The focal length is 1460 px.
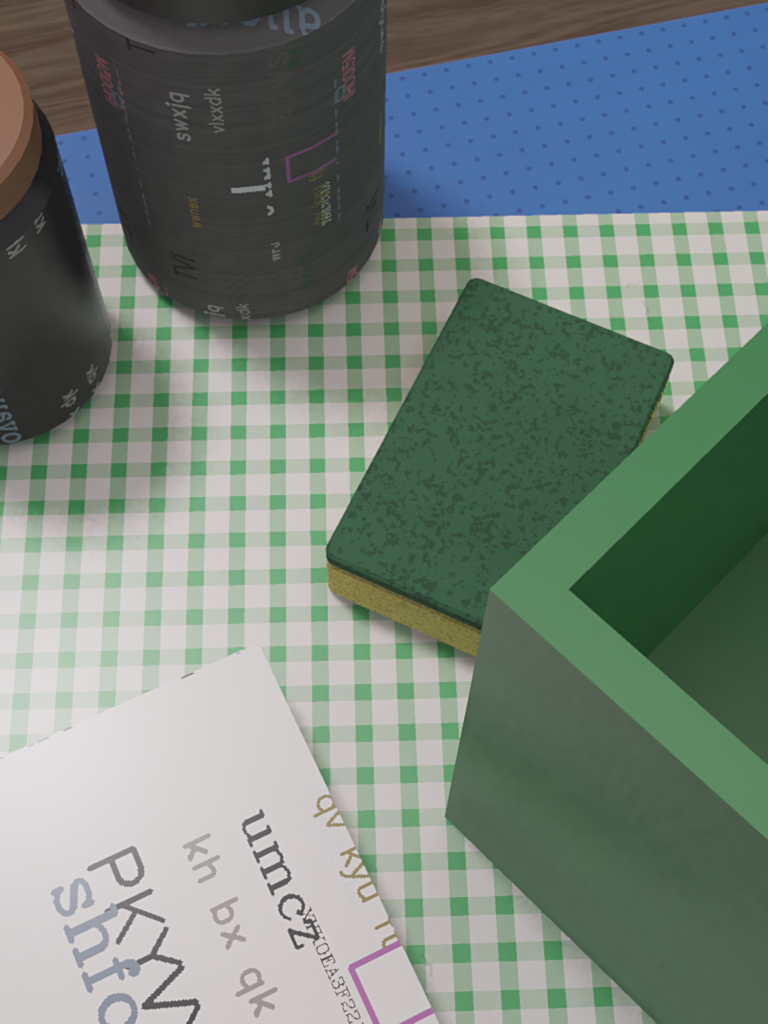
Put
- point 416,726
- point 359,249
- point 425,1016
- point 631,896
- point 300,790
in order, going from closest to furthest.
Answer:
point 631,896 → point 425,1016 → point 300,790 → point 416,726 → point 359,249

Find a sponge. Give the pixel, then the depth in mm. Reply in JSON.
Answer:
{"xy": [489, 457], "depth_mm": 427}

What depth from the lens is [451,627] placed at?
41.8cm

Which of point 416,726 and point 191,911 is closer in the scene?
point 191,911

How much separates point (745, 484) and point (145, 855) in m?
0.176

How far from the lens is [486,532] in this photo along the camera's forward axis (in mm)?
417

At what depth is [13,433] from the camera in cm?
44.9

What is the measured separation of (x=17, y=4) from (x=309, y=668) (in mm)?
417

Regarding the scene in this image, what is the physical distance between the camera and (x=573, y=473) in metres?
0.426

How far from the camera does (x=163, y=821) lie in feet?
1.238

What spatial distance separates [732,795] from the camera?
24.2cm

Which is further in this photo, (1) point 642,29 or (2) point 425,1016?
(1) point 642,29

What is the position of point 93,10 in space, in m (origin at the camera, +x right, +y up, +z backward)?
(-0.073, 0.126, -0.369)

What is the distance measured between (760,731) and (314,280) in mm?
194

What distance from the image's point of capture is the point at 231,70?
36.9 centimetres

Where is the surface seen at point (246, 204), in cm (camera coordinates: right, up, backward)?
(-3.9, 8.8, -41.9)

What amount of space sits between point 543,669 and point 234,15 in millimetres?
188

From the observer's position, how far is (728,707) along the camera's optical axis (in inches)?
16.65
